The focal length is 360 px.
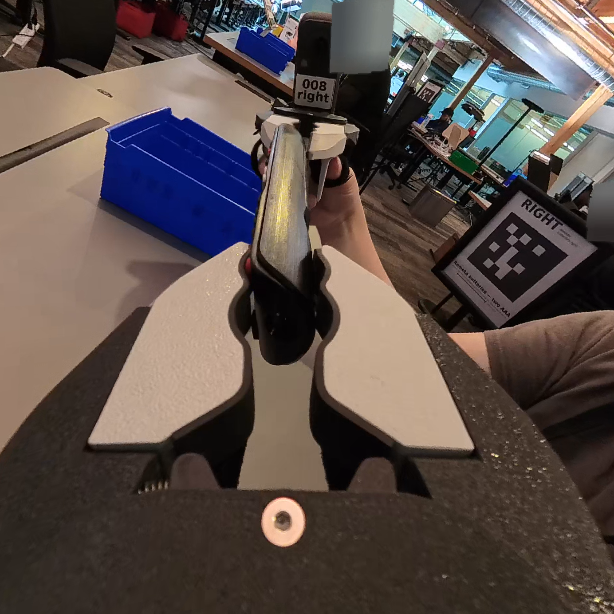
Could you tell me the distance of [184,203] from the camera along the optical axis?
0.472 meters

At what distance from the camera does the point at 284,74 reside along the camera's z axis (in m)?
1.932

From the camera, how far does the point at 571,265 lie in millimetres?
772

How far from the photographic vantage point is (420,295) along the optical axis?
2.791 m

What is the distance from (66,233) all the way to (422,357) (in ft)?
1.504

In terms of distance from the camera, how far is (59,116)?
55.7cm

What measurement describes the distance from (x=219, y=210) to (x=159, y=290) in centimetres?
13.6

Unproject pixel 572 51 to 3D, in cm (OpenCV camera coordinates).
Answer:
(366.1, -358.5, 481.0)

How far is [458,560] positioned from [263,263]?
80mm

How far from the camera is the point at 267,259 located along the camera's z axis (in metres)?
0.108

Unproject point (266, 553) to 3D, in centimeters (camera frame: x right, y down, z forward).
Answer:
(-0.6, 3.1, 5.0)

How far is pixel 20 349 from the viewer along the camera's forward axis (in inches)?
11.60

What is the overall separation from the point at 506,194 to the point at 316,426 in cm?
93.9

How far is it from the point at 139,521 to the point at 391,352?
0.189ft

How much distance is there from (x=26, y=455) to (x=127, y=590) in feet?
0.102

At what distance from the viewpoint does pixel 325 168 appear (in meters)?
0.273

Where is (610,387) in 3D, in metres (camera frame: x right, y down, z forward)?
(0.317, 0.080, 0.408)

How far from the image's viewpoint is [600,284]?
91.1 centimetres
